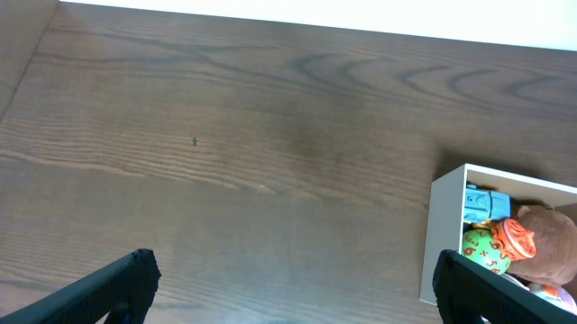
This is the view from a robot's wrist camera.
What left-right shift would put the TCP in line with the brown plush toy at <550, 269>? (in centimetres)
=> 33 centimetres to the right
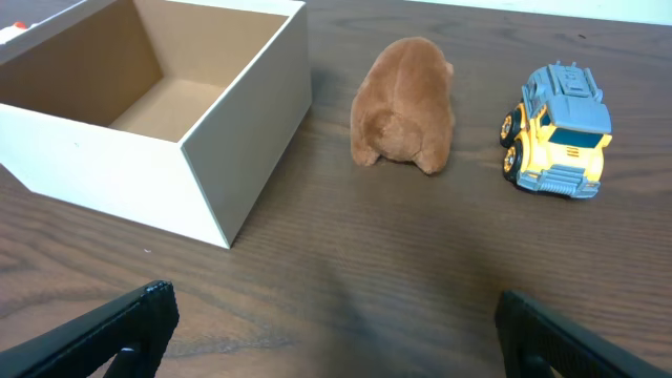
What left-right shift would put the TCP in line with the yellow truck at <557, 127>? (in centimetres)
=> 16 centimetres to the right
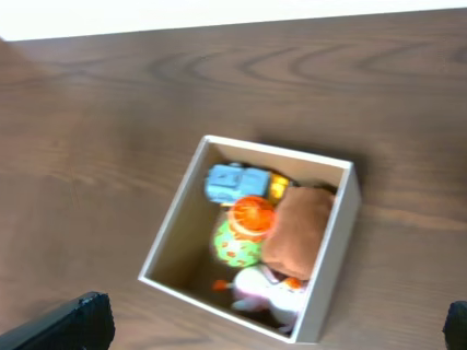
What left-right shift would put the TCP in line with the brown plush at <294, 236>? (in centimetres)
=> 2 centimetres to the right
